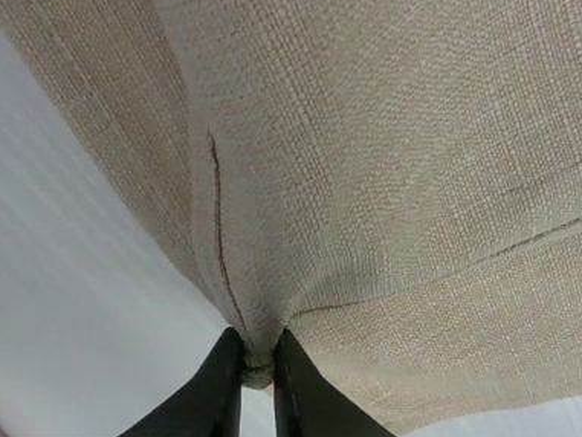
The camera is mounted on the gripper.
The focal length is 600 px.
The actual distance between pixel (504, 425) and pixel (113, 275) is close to 13.2 centimeters.
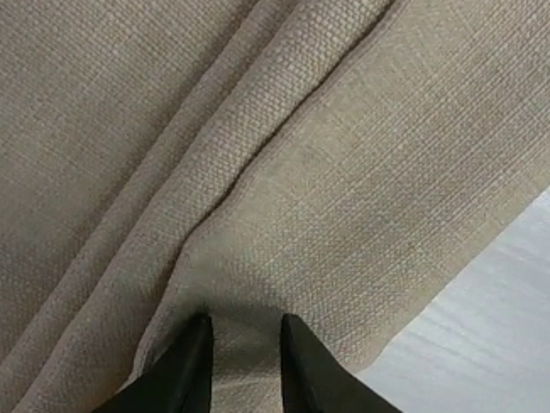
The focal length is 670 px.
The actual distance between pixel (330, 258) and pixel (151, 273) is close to 3.7 centimeters.
